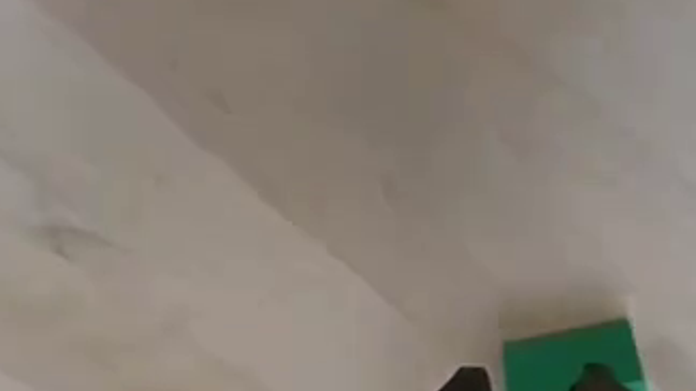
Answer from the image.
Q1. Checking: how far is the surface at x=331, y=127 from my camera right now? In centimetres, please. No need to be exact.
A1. The depth of the surface at x=331, y=127 is 13 cm.

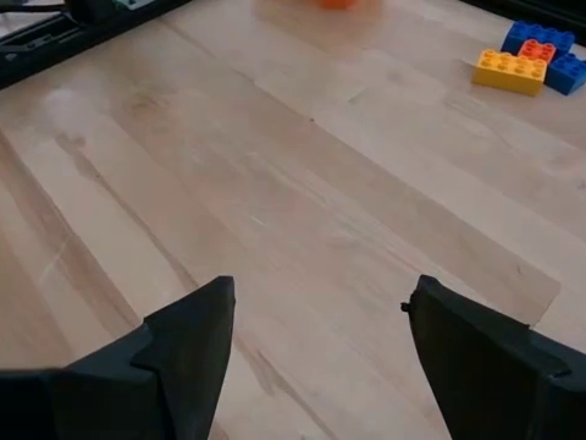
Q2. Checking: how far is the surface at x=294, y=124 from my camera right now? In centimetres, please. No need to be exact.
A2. The depth of the surface at x=294, y=124 is 39 cm.

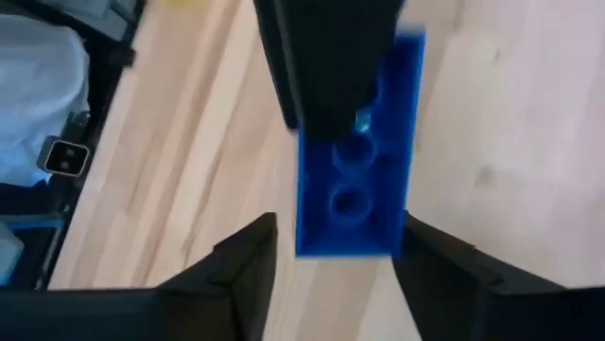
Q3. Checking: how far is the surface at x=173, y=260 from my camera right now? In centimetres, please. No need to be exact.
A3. The depth of the surface at x=173, y=260 is 33 cm.

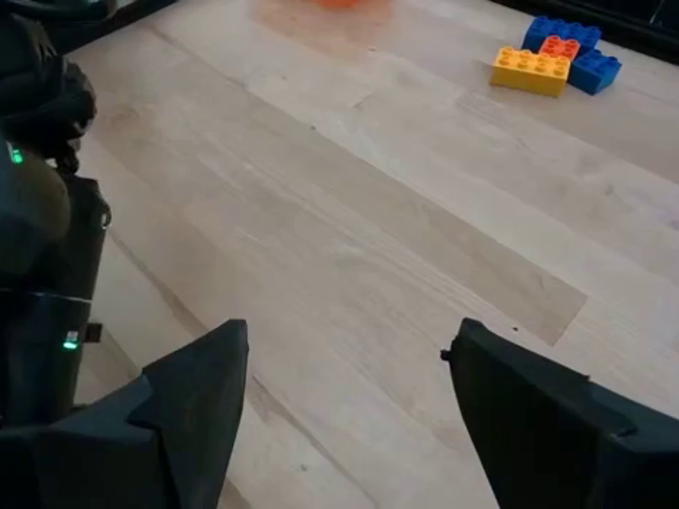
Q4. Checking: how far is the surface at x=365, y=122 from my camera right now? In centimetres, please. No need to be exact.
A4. The depth of the surface at x=365, y=122 is 41 cm.

